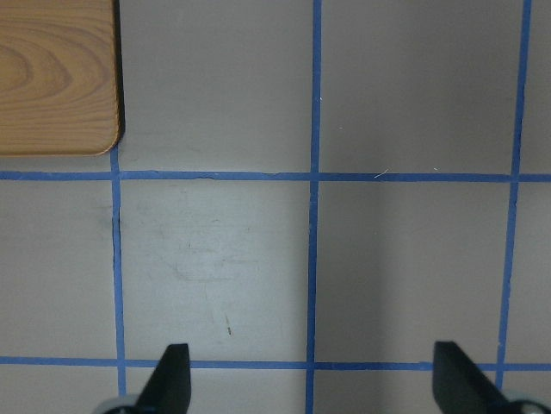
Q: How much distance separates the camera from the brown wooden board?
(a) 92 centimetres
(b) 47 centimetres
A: (b) 47 centimetres
